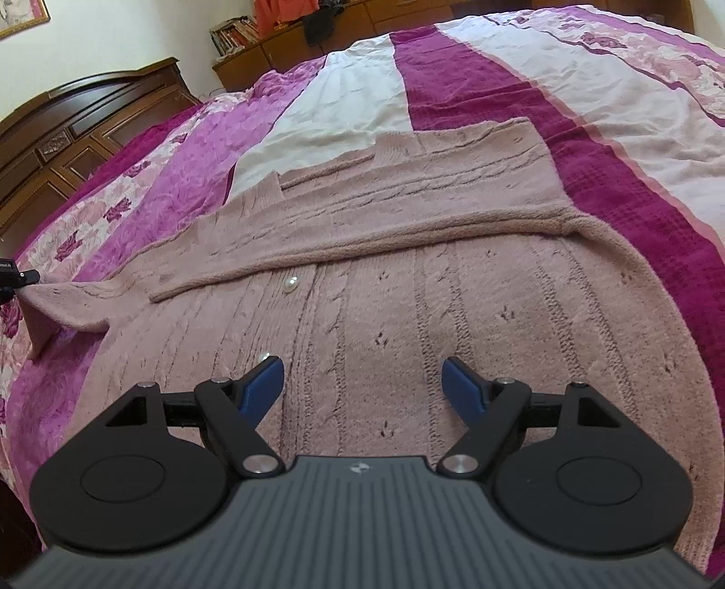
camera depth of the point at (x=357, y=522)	0.043 metres
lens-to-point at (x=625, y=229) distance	0.162 metres
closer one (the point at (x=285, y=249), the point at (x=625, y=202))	the point at (x=625, y=202)
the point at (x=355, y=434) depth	0.152 metres
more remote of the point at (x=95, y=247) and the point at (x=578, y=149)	the point at (x=95, y=247)
